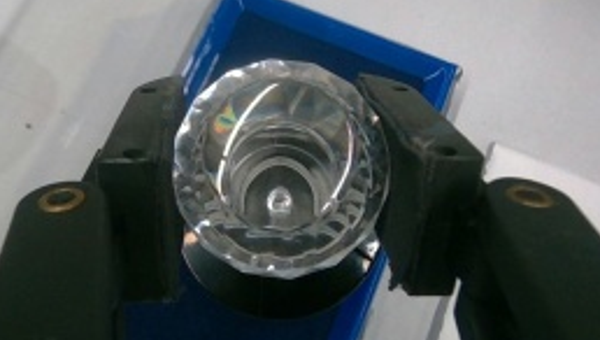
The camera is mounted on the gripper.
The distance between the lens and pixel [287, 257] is 9 cm.
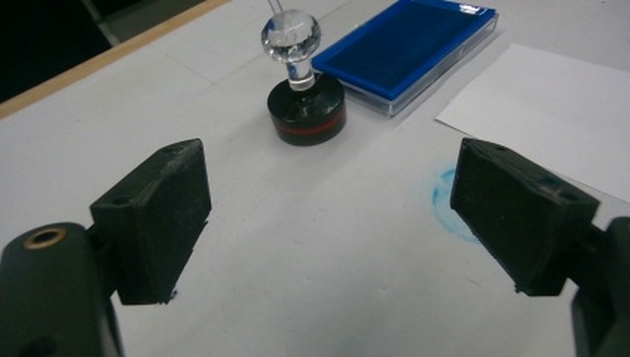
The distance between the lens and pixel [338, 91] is 21 cm.
